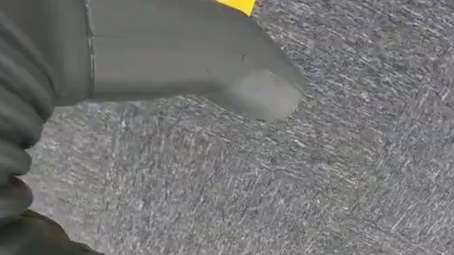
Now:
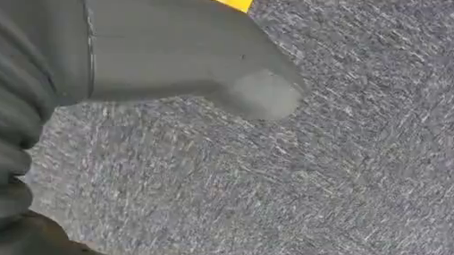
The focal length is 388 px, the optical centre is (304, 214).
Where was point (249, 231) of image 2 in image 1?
[275, 229]
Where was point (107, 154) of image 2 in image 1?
[129, 165]
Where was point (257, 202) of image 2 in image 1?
[280, 200]
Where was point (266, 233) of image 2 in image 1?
[292, 231]
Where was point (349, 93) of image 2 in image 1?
[364, 77]
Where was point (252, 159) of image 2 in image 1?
[271, 156]
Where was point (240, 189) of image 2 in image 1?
[262, 187]
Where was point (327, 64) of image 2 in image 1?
[339, 50]
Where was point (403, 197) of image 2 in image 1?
[429, 180]
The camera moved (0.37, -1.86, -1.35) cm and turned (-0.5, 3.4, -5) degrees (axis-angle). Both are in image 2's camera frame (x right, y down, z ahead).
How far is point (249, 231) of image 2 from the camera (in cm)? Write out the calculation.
In image 1: (275, 229)
Lens distortion: small
Without the rotation = (275, 229) rotated by (0.5, -3.4, 5) degrees = (251, 222)
Disparity in y = 222 - 231 = -9 px, too small to triangulate
Depth ≈ 83.6 cm
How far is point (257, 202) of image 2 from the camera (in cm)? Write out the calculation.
In image 1: (280, 200)
Lens distortion: small
Without the rotation = (280, 200) rotated by (0.5, -3.4, 5) degrees = (258, 193)
Disparity in y = 193 - 202 = -9 px, too small to triangulate
Depth ≈ 79.6 cm
